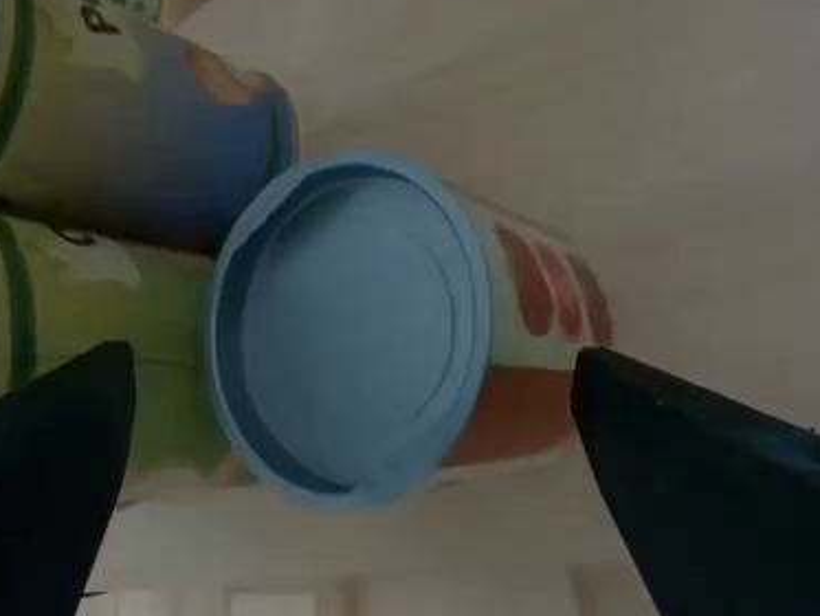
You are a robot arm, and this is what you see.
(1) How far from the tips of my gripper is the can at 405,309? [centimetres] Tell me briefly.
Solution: Estimated at 2.3 cm.
